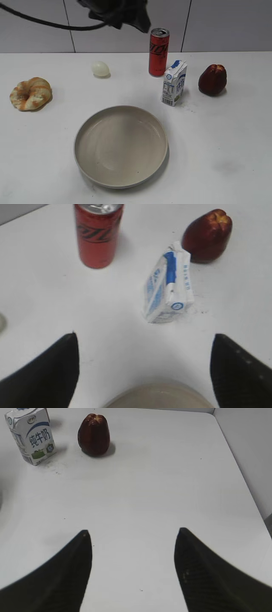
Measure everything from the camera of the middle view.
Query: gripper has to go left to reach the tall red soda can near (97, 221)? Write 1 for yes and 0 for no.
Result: 1
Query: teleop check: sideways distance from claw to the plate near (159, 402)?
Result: 2.0 centimetres to the right
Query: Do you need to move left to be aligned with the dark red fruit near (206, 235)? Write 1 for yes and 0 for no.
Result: 0
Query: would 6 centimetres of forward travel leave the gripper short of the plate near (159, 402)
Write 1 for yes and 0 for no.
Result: 1
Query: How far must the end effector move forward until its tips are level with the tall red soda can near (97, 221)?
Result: ~18.7 centimetres
